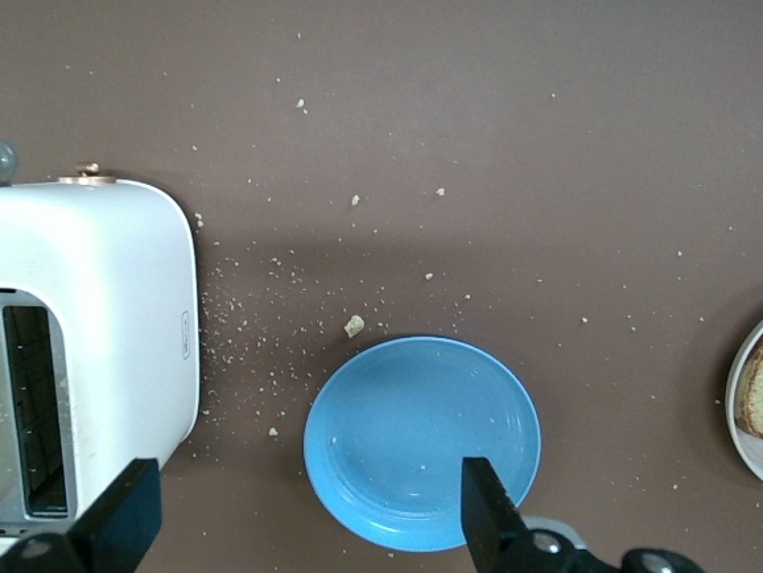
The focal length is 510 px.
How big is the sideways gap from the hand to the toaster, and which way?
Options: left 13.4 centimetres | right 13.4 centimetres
left 13.4 centimetres
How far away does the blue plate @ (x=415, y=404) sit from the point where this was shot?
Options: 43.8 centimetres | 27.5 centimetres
43.8 centimetres
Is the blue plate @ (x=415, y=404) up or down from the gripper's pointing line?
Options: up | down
down
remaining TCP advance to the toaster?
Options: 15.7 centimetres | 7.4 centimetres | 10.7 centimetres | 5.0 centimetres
10.7 centimetres
